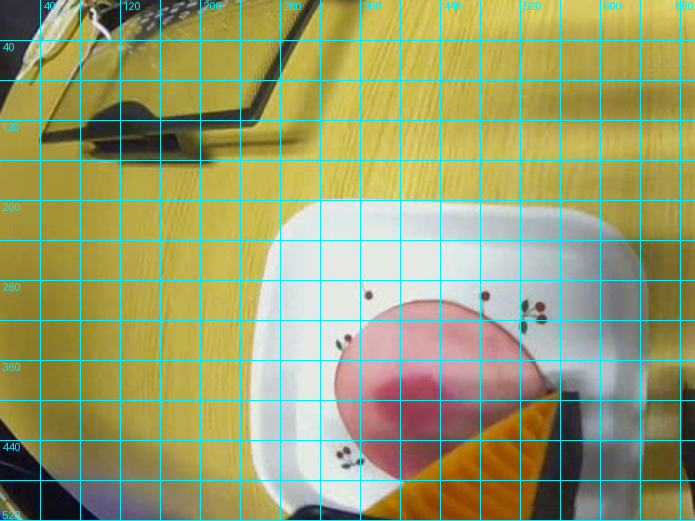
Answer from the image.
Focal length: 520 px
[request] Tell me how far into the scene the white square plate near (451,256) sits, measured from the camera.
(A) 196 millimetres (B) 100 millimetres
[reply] (A) 196 millimetres
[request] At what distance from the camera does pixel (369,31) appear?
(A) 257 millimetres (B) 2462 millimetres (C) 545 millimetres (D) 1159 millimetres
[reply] (A) 257 millimetres
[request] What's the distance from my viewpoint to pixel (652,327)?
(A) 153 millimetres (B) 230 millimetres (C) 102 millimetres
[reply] (A) 153 millimetres
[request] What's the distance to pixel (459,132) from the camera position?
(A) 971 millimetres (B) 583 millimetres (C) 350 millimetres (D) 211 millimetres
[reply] (D) 211 millimetres
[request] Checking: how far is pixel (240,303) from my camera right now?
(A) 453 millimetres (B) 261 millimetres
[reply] (B) 261 millimetres
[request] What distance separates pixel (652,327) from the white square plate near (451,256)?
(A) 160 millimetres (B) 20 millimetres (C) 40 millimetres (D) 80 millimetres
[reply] (D) 80 millimetres
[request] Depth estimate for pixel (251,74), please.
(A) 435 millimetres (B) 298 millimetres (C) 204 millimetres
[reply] (B) 298 millimetres
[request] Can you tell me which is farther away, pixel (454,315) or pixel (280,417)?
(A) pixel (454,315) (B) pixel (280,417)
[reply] (B) pixel (280,417)
